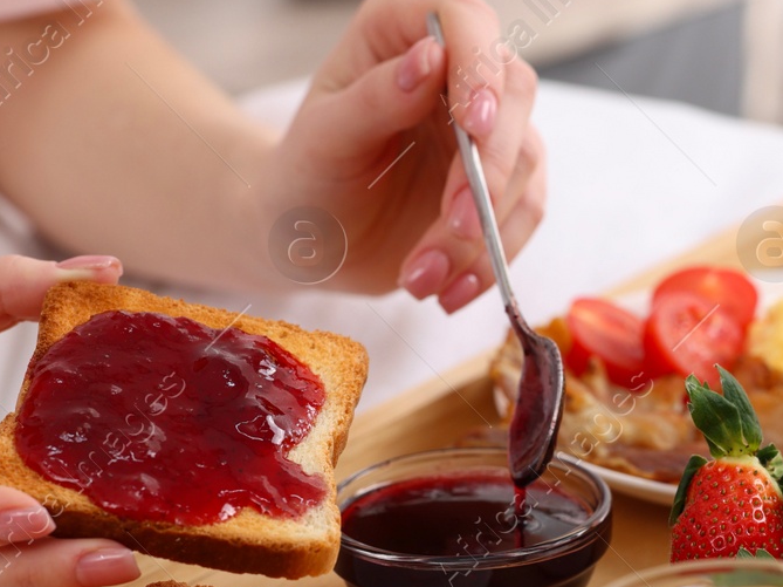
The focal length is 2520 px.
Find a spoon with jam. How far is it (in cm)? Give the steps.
Pixel: (535, 346)
Edges: (434, 13), (547, 470)
Apparent span = √((547 − 434)² + (470 − 13)²) = 471 px
Physical span ≈ 13.6 cm
Distance from the camera = focal length × physical span ÷ apparent span = 2520 × 13.6 ÷ 471 = 72.8 cm
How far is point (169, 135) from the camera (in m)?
0.964
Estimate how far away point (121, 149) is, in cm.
98.2
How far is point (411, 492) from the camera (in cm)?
72.3
